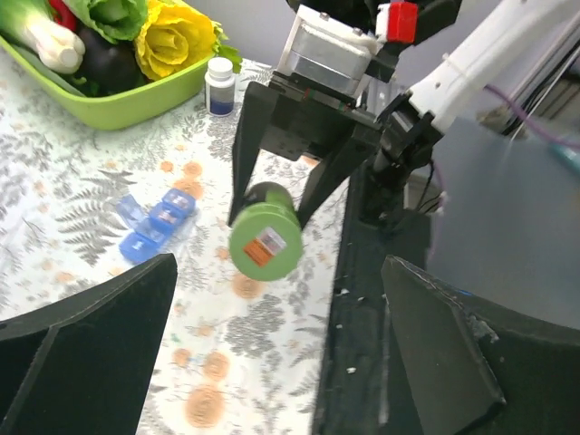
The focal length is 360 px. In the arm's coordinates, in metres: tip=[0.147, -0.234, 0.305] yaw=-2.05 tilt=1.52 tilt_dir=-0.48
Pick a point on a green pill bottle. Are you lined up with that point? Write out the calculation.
Green pill bottle: at (266, 249)
Spot straight below the gripper: (234, 396)
Gap right in the image: about 0.002 m
Gap up in the image: about 0.050 m
Image right, in the arm's axes = (cos(yaw), sin(yaw)) = (cos(-2.05), sin(-2.05)) = (-0.461, -0.887)
Image up, in the arm's axes = (-sin(yaw), cos(yaw)) = (0.887, -0.461)
Move = gap right * image right + gap up * image up = 0.002 * (-0.461, -0.887) + 0.050 * (0.887, -0.461) = (0.043, -0.025) m
Goal = tip + move = (0.147, -0.234) + (0.043, -0.025) = (0.190, -0.259) m
Distance to move = sqrt(0.043^2 + (-0.025)^2) = 0.050 m
Lined up (within 0.02 m)? 0.050 >= 0.02, so no
